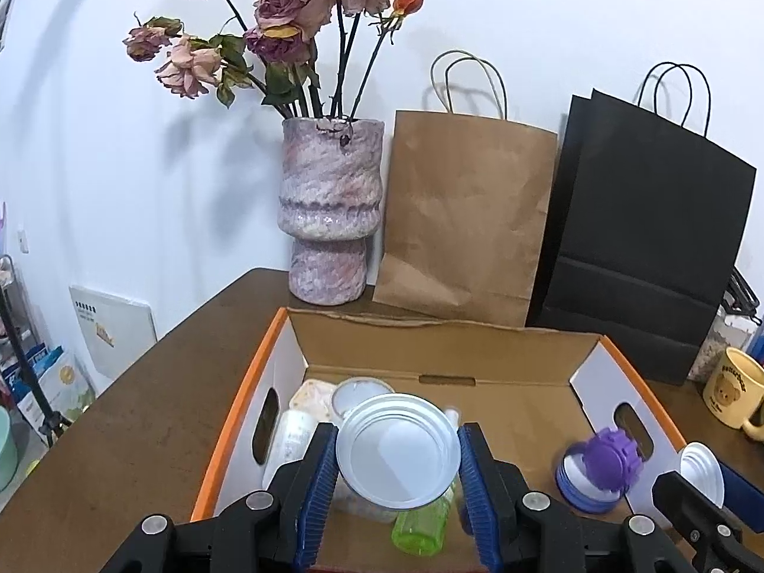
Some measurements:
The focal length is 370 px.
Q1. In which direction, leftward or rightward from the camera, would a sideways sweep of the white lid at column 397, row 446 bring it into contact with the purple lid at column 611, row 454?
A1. Rightward

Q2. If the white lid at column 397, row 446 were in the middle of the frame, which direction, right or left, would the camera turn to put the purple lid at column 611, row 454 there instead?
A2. Right

